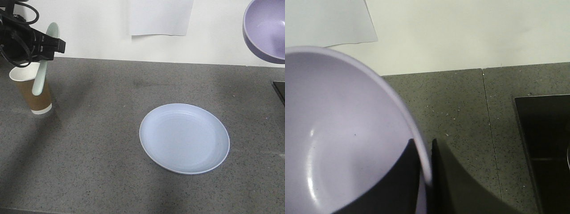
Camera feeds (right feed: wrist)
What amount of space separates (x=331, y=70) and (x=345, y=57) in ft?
0.06

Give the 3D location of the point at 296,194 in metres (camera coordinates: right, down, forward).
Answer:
(-0.089, 0.061, 0.147)

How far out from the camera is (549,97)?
0.48m

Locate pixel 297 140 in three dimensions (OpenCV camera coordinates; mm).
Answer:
(-89, 25, 149)

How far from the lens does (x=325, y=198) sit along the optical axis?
0.491 feet

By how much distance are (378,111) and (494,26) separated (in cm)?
42.7

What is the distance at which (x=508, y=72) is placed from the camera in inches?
21.76

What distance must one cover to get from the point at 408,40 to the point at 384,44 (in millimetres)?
61

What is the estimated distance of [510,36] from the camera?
505 mm

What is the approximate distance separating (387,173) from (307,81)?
87 millimetres

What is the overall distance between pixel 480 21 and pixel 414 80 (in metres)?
0.22

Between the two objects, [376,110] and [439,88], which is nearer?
[376,110]

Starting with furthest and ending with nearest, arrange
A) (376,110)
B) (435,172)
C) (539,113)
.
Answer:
(539,113)
(376,110)
(435,172)

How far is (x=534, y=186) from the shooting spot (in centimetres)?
38.2

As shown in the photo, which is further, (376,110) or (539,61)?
(539,61)

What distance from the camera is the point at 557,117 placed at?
1.483ft

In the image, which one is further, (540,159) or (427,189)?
(540,159)

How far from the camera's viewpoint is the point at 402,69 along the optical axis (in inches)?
23.83

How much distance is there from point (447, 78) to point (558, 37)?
0.864 feet

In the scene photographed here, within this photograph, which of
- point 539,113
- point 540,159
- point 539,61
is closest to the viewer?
point 540,159

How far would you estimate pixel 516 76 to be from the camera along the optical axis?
1.775 ft

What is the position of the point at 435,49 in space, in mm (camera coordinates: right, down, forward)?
(12, -132, 550)

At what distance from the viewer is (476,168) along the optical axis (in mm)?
416
